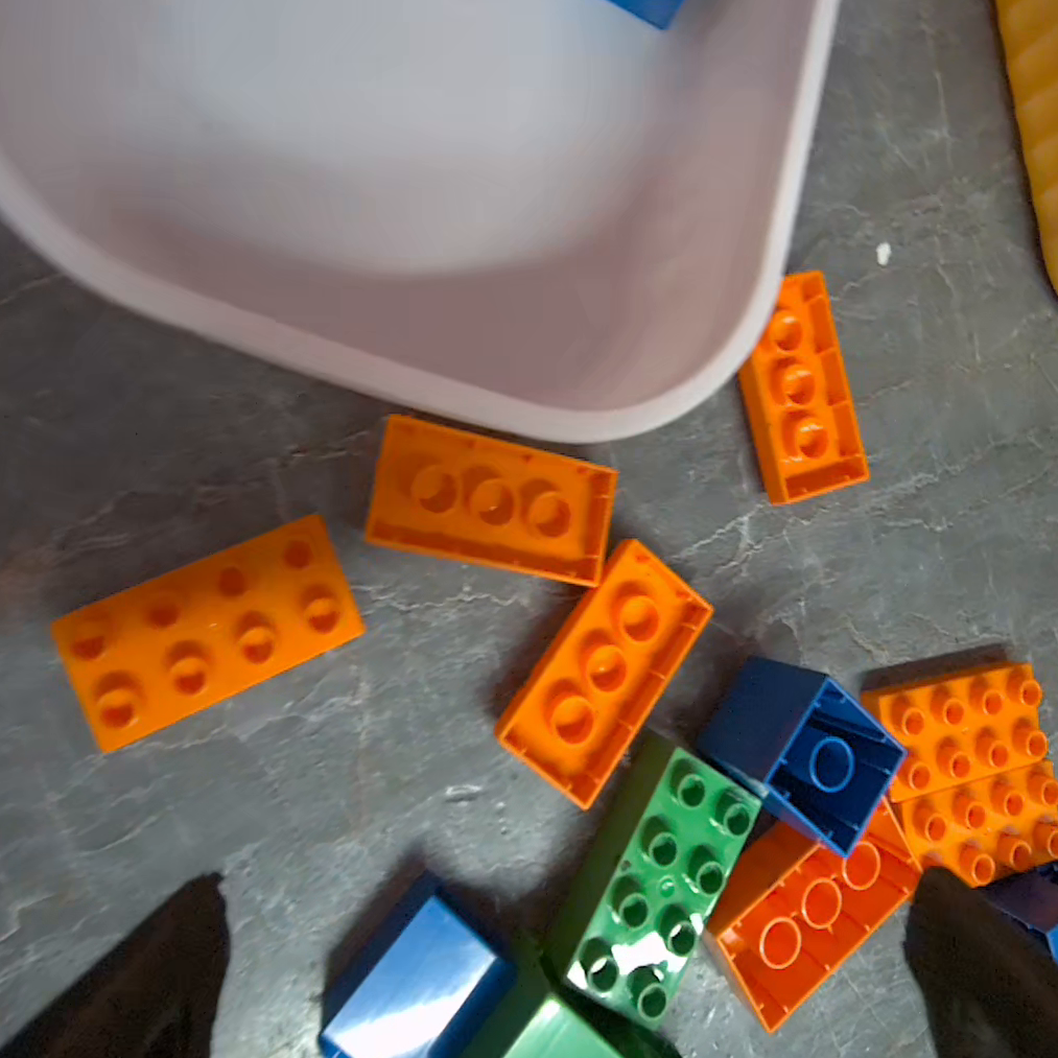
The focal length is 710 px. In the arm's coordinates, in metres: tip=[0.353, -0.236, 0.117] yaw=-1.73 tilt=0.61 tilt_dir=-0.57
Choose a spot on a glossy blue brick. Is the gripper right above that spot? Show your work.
Glossy blue brick: pixel (416, 983)
Where the gripper would land: (456, 742)
Gap right in the image: about -0.011 m
Gap up in the image: about -0.050 m
Image right, in the arm's axes = (cos(yaw), sin(yaw)) = (cos(-1.73), sin(-1.73)) = (-0.159, -0.987)
Image up, in the arm's axes = (-sin(yaw), cos(yaw)) = (0.987, -0.159)
Move = gap right * image right + gap up * image up = -0.011 * (-0.159, -0.987) + (-0.050) * (0.987, -0.159) = (-0.048, 0.019) m
New position = tip + move = (0.353, -0.236) + (-0.048, 0.019) = (0.305, -0.217) m
Length of the move = sqrt((-0.048)^2 + 0.019^2) = 0.052 m
Lined up (within 0.02 m)? 0.052 >= 0.02, so no
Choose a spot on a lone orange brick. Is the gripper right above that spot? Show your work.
Lone orange brick: pixel (209, 631)
Where the gripper would land: (456, 742)
Gap right in the image: about -0.062 m
Gap up in the image: about 0.031 m
Image right, in the arm's axes = (cos(yaw), sin(yaw)) = (cos(-1.73), sin(-1.73)) = (-0.159, -0.987)
Image up, in the arm's axes = (-sin(yaw), cos(yaw)) = (0.987, -0.159)
Move = gap right * image right + gap up * image up = -0.062 * (-0.159, -0.987) + 0.031 * (0.987, -0.159) = (0.040, 0.056) m
New position = tip + move = (0.353, -0.236) + (0.040, 0.056) = (0.393, -0.180) m
Length of the move = sqrt(0.040^2 + 0.056^2) = 0.069 m
Lined up (within 0.02 m)? 0.069 >= 0.02, so no
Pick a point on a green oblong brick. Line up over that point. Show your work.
Green oblong brick: pixel (658, 887)
Where the gripper would land: (456, 742)
Gap right in the image: about 0.052 m
Gap up in the image: about -0.035 m
Image right, in the arm's axes = (cos(yaw), sin(yaw)) = (cos(-1.73), sin(-1.73)) = (-0.159, -0.987)
Image up, in the arm's axes = (-sin(yaw), cos(yaw)) = (0.987, -0.159)
Move = gap right * image right + gap up * image up = 0.052 * (-0.159, -0.987) + (-0.035) * (0.987, -0.159) = (-0.043, -0.046) m
New position = tip + move = (0.353, -0.236) + (-0.043, -0.046) = (0.310, -0.282) m
Length of the move = sqrt((-0.043)^2 + (-0.046)^2) = 0.063 m
Lined up already (within 0.02 m)? 0.063 >= 0.02, so no
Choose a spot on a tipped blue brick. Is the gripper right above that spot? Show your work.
Tipped blue brick: pixel (804, 751)
Where the gripper would land: (456, 742)
Gap right in the image: about 0.085 m
Gap up in the image: about 0.001 m
Image right, in the arm's axes = (cos(yaw), sin(yaw)) = (cos(-1.73), sin(-1.73)) = (-0.159, -0.987)
Image up, in the arm's axes = (-sin(yaw), cos(yaw)) = (0.987, -0.159)
Move = gap right * image right + gap up * image up = 0.085 * (-0.159, -0.987) + 0.001 * (0.987, -0.159) = (-0.013, -0.084) m
New position = tip + move = (0.353, -0.236) + (-0.013, -0.084) = (0.340, -0.320) m
Length of the move = sqrt((-0.013)^2 + (-0.084)^2) = 0.085 m
Lined up (within 0.02 m)? 0.085 >= 0.02, so no
